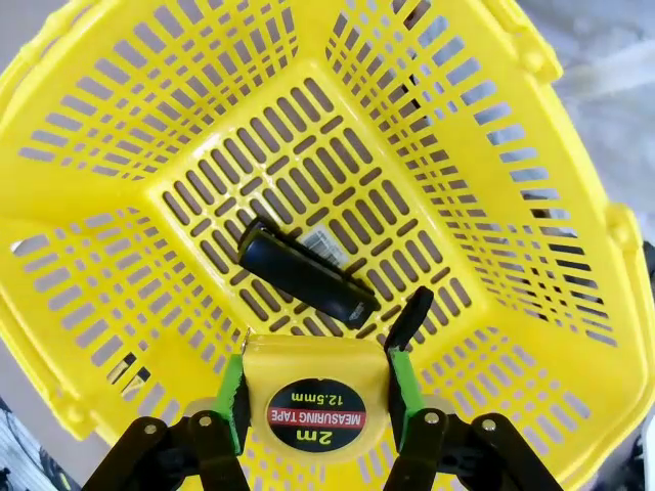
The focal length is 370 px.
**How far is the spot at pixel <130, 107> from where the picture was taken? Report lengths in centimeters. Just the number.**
18.0

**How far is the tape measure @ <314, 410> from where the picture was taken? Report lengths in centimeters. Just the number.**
12.5

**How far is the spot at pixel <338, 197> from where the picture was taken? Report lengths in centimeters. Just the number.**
30.4

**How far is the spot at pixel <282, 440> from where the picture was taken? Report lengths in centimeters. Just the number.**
12.5

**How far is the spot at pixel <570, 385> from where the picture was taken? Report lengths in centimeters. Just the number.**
20.6

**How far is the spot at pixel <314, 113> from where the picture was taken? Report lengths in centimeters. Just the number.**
29.2

